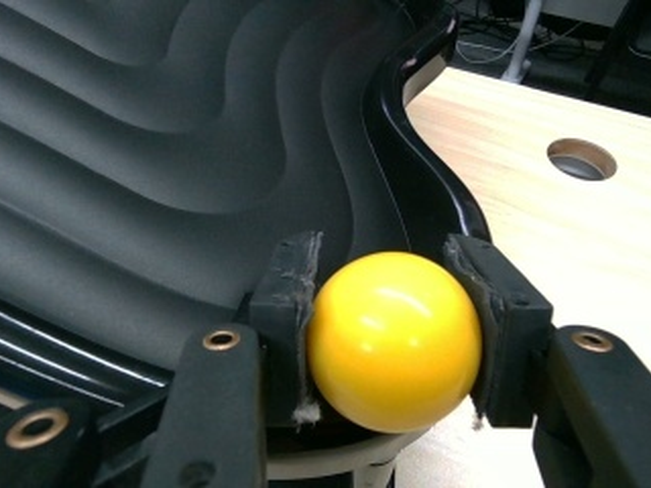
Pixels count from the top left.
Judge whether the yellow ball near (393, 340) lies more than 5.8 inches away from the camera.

No

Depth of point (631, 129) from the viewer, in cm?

34.5

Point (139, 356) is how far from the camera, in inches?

3.4

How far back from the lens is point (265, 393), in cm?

6.6

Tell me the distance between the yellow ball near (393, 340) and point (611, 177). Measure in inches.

12.2

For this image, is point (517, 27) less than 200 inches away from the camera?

Yes

